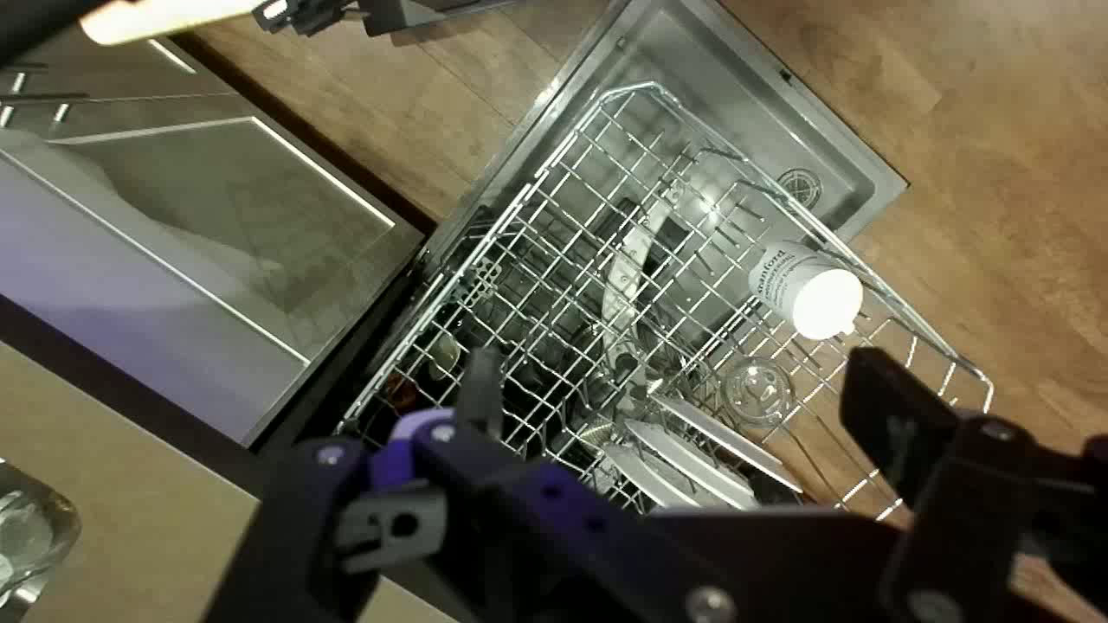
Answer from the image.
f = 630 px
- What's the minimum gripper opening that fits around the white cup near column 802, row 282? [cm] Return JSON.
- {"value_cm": 8.0}
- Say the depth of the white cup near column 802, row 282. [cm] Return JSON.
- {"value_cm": 66.5}
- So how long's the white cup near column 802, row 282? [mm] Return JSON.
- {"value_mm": 118}
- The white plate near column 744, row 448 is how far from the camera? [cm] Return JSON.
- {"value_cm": 65.7}
